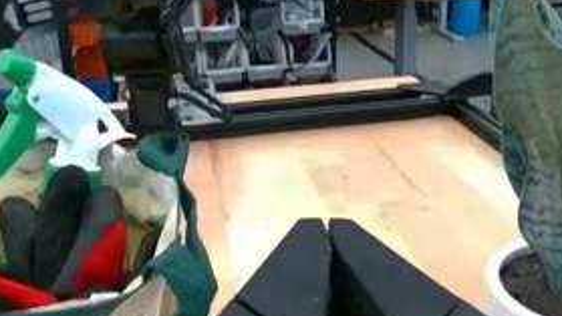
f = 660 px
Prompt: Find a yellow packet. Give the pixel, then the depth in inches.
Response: This image doesn't seem to have a yellow packet in it.

Prompt: Let me know the depth of the spot at pixel (41, 113). I need it in inches. Reply in plain English.
Response: Looks like 12.3 inches.

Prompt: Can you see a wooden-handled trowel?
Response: no

